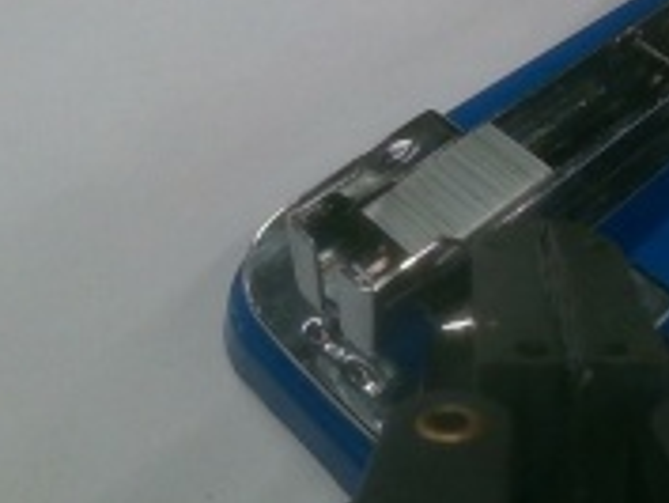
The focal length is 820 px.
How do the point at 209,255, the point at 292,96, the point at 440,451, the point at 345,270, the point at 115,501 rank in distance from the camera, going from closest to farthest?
the point at 440,451, the point at 345,270, the point at 115,501, the point at 209,255, the point at 292,96

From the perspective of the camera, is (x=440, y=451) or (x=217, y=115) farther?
(x=217, y=115)

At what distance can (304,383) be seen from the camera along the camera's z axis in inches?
4.60

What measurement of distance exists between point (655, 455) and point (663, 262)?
0.213ft

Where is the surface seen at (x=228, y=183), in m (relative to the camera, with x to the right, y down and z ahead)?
(-0.019, -0.012, 0.153)

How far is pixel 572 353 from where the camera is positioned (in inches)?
2.87

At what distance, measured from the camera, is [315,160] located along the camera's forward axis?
0.507ft

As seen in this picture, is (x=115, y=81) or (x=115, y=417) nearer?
(x=115, y=417)

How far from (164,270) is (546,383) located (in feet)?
0.279

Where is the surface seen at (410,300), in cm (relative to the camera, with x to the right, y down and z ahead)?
(0.8, 0.5, 8.6)

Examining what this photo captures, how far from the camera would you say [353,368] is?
10.7cm

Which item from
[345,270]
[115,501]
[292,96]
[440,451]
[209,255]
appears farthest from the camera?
[292,96]

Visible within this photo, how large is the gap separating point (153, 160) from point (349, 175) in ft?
0.206

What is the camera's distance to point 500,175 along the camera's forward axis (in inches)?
4.01

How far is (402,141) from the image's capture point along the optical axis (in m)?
0.113

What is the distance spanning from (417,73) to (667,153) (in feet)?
0.204

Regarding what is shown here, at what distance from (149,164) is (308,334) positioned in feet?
0.195

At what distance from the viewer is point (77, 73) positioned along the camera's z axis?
17.2 centimetres

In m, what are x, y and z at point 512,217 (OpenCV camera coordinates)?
(0.021, -0.004, 0.096)

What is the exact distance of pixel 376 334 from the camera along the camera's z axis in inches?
3.39

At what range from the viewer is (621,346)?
73mm

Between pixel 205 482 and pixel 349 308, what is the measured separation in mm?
43
